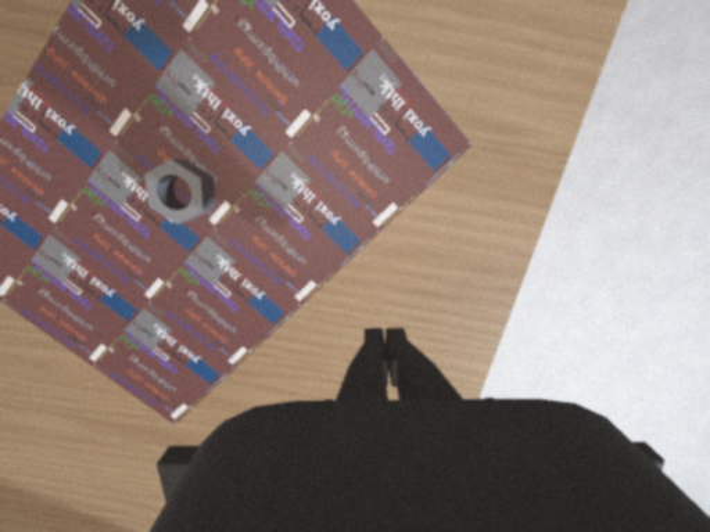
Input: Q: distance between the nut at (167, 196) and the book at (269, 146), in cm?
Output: 5.6 cm.
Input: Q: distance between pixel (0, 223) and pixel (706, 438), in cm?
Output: 199.2 cm.
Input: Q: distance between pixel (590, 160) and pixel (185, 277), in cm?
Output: 112.1 cm.
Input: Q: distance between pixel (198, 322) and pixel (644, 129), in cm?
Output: 122.4 cm.
